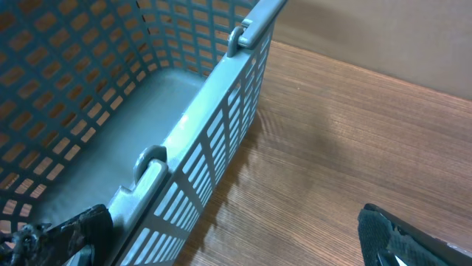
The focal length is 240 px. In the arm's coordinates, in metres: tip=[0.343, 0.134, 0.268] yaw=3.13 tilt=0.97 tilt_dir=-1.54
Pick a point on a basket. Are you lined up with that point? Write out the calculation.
Basket: at (125, 84)
Spot straight below the gripper: (248, 253)
Gap right in the picture ≈ -0.220 m
Gap up in the picture ≈ 0.276 m
Picture right, in the arm's axes = (cos(yaw), sin(yaw)) = (cos(3.13), sin(3.13)) = (-1.000, 0.012)
Picture up, in the arm's axes = (-sin(yaw), cos(yaw)) = (-0.012, -1.000)
Move = gap right × picture right + gap up × picture up = -0.220 × (-1.000, 0.012) + 0.276 × (-0.012, -1.000) = (0.217, -0.279) m
Goal = tip + move = (0.343, 0.134) + (0.217, -0.279) = (0.560, -0.145) m
Length of the move = √(0.217² + (-0.279)²) = 0.353 m
Lined up (within 0.02 m)? 0.353 ≥ 0.02, so no
